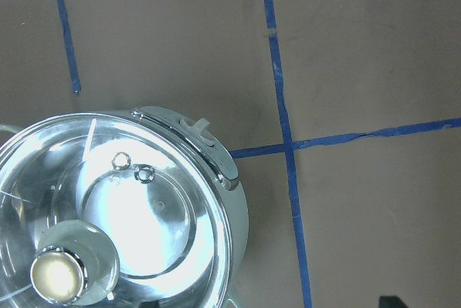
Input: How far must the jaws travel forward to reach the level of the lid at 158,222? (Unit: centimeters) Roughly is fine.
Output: 24
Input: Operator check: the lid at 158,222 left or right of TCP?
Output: left
